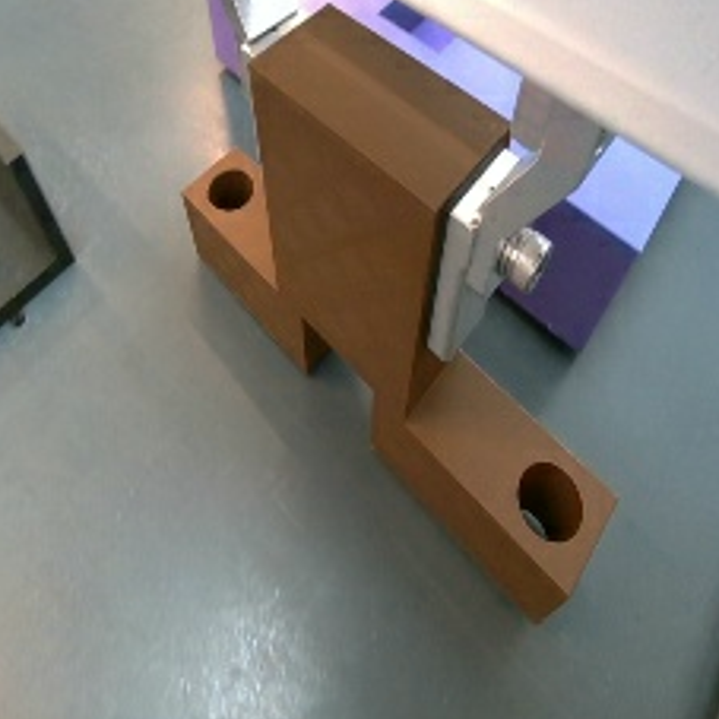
Seen from the camera, pixel (464, 7) lies at a depth of 3.0 in.
Along the camera's viewing axis, pixel (711, 36) is 2.3 in out.
Pixel (464, 7) and pixel (296, 337) sit about 4.9 in from each other.
Looking at pixel (296, 337) and pixel (530, 714), what sits nearer the lens is pixel (530, 714).
